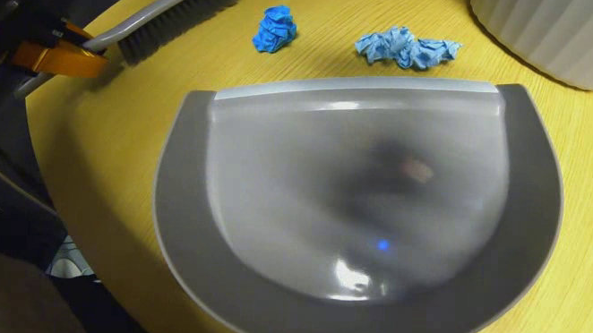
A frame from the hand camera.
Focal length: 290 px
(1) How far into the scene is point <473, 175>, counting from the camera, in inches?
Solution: 5.3
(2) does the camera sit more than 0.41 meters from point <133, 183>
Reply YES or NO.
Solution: NO
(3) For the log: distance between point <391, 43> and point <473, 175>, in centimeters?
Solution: 12.2
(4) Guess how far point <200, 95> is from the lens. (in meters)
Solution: 0.178
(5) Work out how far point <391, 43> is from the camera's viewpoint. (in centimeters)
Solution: 18.3
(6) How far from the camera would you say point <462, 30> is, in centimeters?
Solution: 20.1
